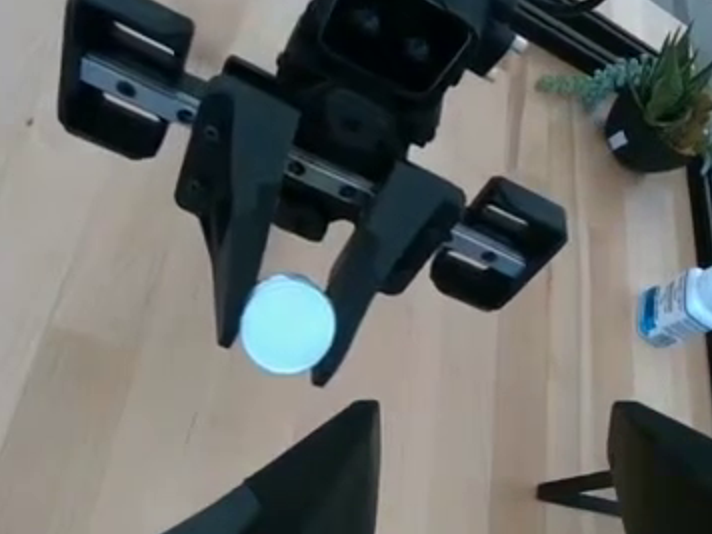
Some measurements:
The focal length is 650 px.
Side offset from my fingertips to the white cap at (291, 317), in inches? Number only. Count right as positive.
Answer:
-2.0
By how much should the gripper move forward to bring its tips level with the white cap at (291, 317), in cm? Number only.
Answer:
7.4
